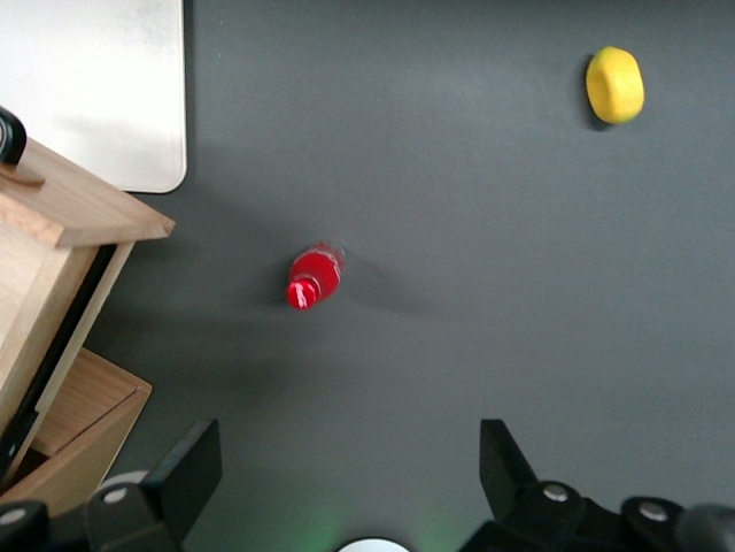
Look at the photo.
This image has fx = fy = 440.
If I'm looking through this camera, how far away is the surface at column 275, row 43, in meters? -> In camera coordinates, the surface at column 275, row 43 has a depth of 0.53m.
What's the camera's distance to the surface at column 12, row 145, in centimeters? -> The distance between the lens and the surface at column 12, row 145 is 30cm.
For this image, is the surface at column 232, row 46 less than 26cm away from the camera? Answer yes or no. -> No
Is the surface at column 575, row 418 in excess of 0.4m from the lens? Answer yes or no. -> Yes
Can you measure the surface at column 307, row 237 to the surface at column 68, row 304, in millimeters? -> The actual distance between the surface at column 307, row 237 and the surface at column 68, row 304 is close to 286mm.
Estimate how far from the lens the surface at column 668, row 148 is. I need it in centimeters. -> The surface at column 668, row 148 is at a depth of 56cm.
